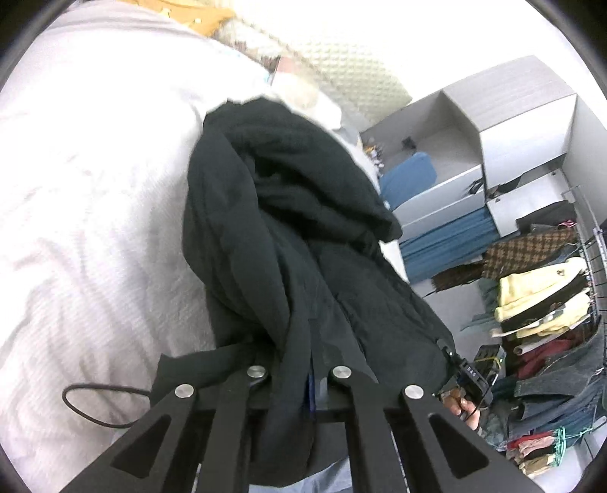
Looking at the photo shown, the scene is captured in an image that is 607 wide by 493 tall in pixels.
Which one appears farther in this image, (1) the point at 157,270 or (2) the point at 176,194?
(2) the point at 176,194

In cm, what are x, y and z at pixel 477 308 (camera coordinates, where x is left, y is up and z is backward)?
(-149.2, -36.3, -152.8)

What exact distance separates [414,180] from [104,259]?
1511 millimetres

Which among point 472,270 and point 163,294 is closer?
point 163,294

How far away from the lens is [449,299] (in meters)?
1.749

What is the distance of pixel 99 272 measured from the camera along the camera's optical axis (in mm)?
200

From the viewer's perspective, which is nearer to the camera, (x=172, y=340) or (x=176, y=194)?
(x=172, y=340)

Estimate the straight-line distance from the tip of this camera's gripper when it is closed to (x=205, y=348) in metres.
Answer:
0.207

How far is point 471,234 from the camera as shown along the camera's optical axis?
1.757 m

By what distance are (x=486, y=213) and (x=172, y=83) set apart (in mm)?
2388

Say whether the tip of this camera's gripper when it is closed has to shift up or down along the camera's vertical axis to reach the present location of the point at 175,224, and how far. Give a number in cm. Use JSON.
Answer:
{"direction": "up", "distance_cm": 9.4}

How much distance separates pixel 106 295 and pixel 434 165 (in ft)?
5.998

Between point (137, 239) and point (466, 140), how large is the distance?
1887 mm

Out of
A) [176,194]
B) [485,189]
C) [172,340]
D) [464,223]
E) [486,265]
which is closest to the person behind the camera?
[172,340]

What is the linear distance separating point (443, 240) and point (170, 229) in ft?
7.501

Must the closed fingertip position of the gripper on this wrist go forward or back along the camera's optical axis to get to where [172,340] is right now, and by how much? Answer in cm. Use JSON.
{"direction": "forward", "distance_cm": 11.9}

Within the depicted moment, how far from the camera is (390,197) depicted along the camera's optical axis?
1.371 m

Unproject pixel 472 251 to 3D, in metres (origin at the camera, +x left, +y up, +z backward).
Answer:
(-1.634, 0.129, -1.775)

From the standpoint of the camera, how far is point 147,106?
0.300m

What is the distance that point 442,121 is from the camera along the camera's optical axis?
123.3cm

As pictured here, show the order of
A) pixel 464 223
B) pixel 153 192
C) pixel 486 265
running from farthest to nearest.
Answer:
pixel 464 223, pixel 486 265, pixel 153 192

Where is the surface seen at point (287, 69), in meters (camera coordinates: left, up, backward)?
(0.060, 0.913, -0.797)

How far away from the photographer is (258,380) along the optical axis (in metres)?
0.077

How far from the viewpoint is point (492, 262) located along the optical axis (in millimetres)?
926

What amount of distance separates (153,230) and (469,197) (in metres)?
2.019

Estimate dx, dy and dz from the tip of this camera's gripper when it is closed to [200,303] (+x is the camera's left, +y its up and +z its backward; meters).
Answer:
(0.136, -0.017, -0.166)

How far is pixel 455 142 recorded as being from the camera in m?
1.236
